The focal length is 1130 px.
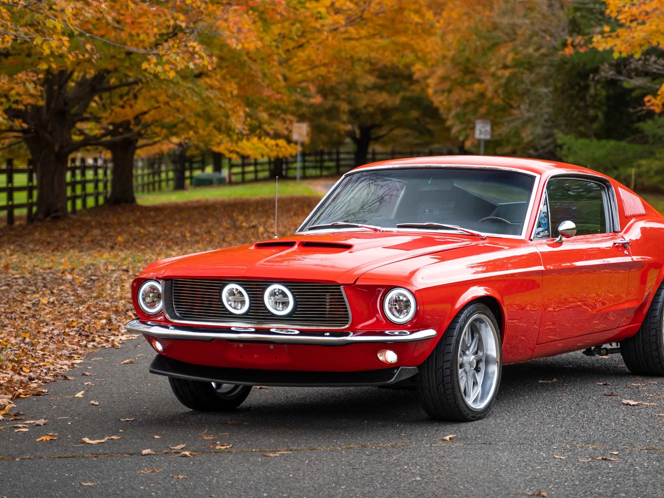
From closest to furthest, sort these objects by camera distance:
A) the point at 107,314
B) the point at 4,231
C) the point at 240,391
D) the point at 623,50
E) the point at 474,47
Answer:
the point at 240,391
the point at 107,314
the point at 623,50
the point at 4,231
the point at 474,47

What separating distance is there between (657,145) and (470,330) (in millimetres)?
32512

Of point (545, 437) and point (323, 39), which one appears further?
point (323, 39)

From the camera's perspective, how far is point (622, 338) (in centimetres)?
816

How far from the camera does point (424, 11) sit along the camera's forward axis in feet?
95.7

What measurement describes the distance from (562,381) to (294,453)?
2.91m

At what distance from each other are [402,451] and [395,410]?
1.14 metres

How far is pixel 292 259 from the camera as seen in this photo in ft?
21.3

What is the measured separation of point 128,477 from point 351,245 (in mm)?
1995

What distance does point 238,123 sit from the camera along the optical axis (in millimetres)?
24249

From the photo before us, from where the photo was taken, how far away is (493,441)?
20.2 ft

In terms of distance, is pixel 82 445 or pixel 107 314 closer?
pixel 82 445

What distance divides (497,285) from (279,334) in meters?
1.39

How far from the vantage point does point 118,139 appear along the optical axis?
28.7 meters

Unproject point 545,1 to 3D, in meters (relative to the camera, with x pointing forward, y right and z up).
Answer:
(42.13, 8.02, 9.28)

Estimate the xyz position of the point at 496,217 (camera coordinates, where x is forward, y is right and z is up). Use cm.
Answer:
(739, 108, 20)

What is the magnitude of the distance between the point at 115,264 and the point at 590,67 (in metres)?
25.3

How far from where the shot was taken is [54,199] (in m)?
27.8

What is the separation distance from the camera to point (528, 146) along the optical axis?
2017 inches

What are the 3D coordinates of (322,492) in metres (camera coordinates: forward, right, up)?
(5.21, -0.04, -1.12)

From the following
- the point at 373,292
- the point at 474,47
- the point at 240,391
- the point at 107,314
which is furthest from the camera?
the point at 474,47

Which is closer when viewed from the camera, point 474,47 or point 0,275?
point 0,275

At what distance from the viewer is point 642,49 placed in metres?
19.7
